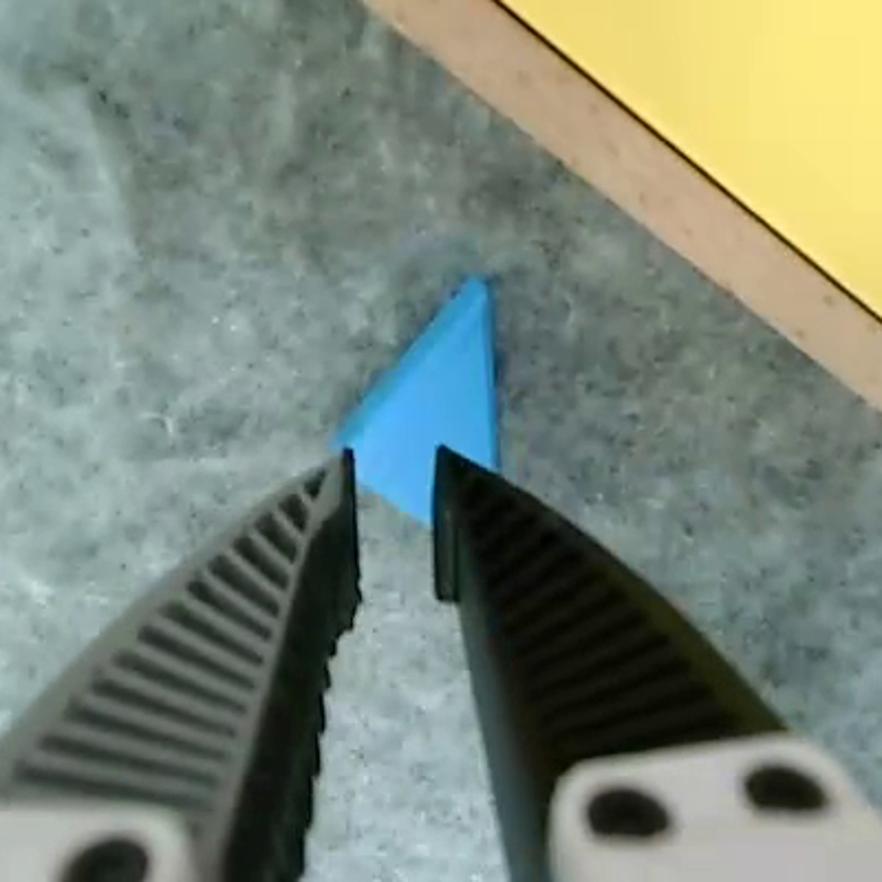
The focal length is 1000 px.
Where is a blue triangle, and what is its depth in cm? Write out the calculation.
Pixel: (437, 406)
Opposite edges: (400, 362), (497, 448)
Apparent span = √((497 - 400)² + (448 - 362)²) = 130 px
Physical span ≈ 2.0 cm
Distance = focal length · physical span / apparent span = 1000 · 2.0 / 130 = 15.4 cm
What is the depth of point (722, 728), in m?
0.083
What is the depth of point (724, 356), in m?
0.150
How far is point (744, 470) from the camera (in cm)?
15.8
